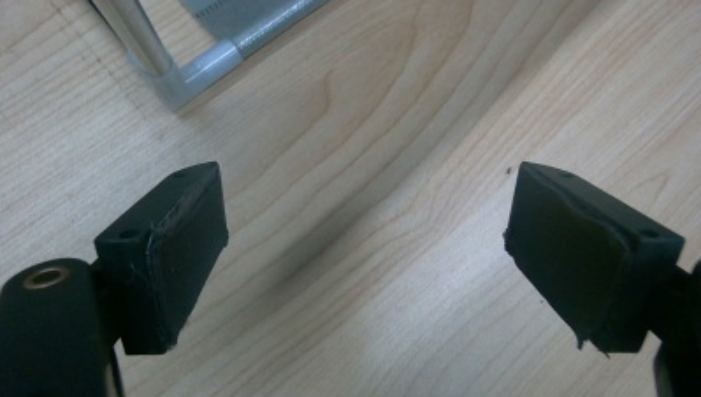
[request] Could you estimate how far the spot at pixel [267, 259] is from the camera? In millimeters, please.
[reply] Depth: 145 mm.
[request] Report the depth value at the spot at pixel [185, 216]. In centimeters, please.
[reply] 8.0 cm, roughly.
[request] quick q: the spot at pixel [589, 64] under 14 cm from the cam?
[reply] No.
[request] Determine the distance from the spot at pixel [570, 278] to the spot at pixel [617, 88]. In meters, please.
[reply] About 0.148 m, straight-line.
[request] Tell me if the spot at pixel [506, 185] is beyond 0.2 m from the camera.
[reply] No.
